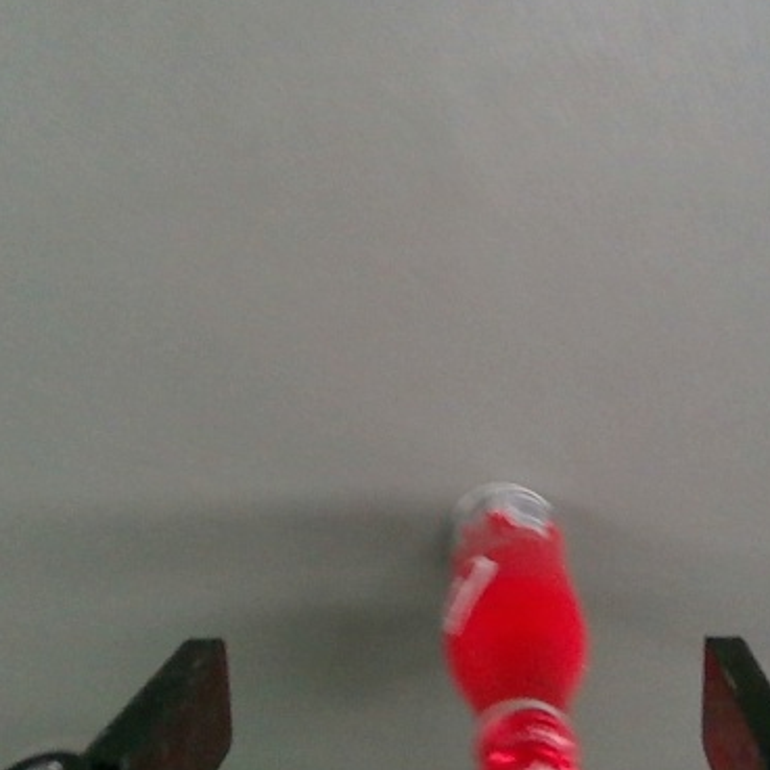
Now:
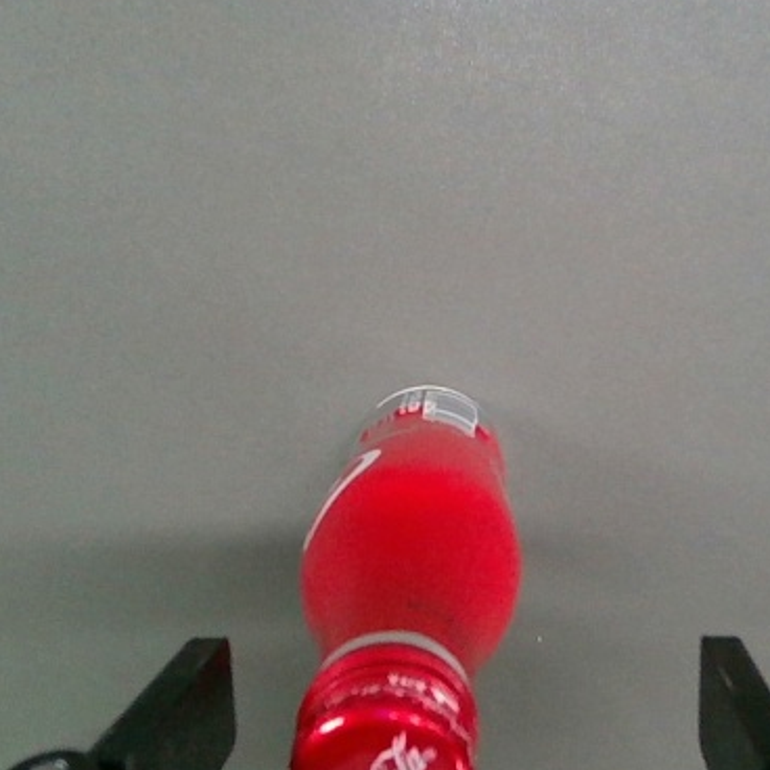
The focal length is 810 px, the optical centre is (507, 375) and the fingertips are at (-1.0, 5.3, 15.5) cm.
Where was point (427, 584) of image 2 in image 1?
[532, 664]
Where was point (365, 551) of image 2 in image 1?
[491, 642]
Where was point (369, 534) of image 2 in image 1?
[492, 630]
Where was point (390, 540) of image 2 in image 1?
[506, 634]
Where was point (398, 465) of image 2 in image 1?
[509, 578]
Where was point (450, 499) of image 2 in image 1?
[541, 604]
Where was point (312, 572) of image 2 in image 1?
[461, 654]
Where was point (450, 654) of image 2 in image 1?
[556, 709]
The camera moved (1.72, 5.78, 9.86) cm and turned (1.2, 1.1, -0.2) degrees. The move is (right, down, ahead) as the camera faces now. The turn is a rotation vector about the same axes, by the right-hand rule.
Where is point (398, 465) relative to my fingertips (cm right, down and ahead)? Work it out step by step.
In image 1: (509, 578)
Lens distortion: small
With the camera's turn undone = (509, 578) rotated by (-1.2, -1.1, 0.2) degrees = (493, 596)
Parallax in y = 596 - 465 = 131 px
Pixels from centre = 596 - 375 = 221 px
Depth = (focal length · move down - pixels from centre · move ahead) / parallax = (810 · 5.78 - 221 · 9.86) / 131 = (4681.8 - 2179.06) / 131 = 2502.74 / 131 = 19.1 cm
Right of the camera = (x - centre x) · depth / focal length = (398 - 507) · 19.1 / 810 = -2.6 cm
Down from the camera = (y - centre y) · depth / focal length = (465 - 375) · 19.1 / 810 = 2.1 cm
From the fingertips = (right, down, depth) - fingertips = (-2.6, 2.1, 19.1) - (-1.0, 5.3, 15.5) = (-1.6, -3.2, 3.6) cm
Between the fingers? no
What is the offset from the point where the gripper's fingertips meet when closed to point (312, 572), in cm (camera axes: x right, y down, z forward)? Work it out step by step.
In image 1: (461, 654)
Lens distortion: small
With the camera's turn undone = (461, 654) rotated by (-1.2, -1.1, 0.2) degrees = (444, 673)
Parallax in x = 444 - 312 = 132 px
Pixels from centre = 444 - 507 = -63 px
Depth = (focal length · move right - pixels from centre · move ahead) / parallax = (810 · 1.72 - (-63) · 9.86) / 132 = (1393.2 - (-621.18)) / 132 = 2014.38 / 132 = 15.3 cm
Right of the camera = (x - centre x) · depth / focal length = (312 - 507) · 15.3 / 810 = -3.7 cm
Down from the camera = (y - centre y) · depth / focal length = (572 - 375) · 15.3 / 810 = 3.7 cm
From the fingertips = (right, down, depth) - fingertips = (-3.7, 3.7, 15.3) - (-1.0, 5.3, 15.5) = (-2.7, -1.6, -0.2) cm
Between the fingers? maybe
